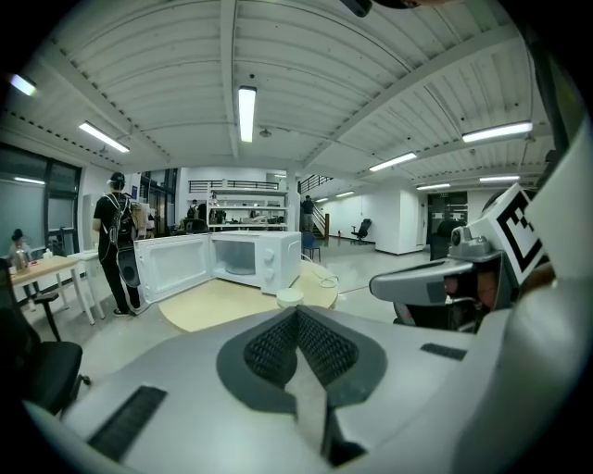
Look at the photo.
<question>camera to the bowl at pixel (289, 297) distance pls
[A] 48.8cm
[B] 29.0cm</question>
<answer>A</answer>
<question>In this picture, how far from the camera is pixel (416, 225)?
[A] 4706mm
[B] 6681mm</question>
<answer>A</answer>
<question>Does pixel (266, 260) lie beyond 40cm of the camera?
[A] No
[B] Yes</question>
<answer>B</answer>
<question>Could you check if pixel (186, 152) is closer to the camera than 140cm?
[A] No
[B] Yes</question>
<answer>A</answer>
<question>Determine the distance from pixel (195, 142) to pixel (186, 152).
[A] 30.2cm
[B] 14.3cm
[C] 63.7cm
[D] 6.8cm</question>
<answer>C</answer>
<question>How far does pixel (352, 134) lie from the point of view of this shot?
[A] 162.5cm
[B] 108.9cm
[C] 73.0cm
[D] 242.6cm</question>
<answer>D</answer>
